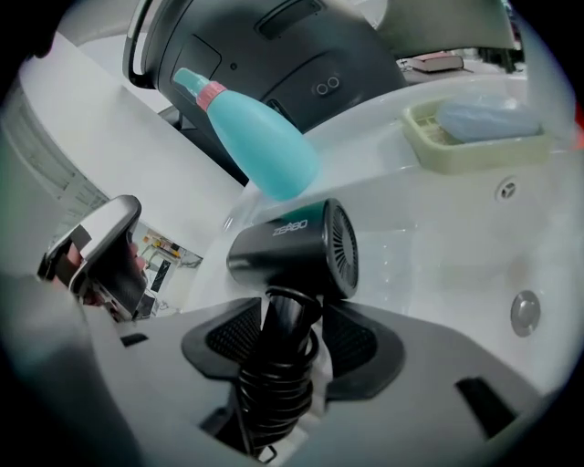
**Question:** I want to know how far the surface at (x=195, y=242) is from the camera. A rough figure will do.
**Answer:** Around 31 cm.

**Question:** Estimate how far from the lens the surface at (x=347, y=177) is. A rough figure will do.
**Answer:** Around 12 cm.

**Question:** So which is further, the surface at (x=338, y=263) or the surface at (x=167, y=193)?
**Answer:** The surface at (x=167, y=193), by depth.

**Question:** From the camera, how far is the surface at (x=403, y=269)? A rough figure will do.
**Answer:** 10 cm.

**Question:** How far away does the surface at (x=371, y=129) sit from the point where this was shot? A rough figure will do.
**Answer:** Looks like 12 cm.

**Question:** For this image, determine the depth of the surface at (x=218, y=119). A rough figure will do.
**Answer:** It's about 10 cm away.

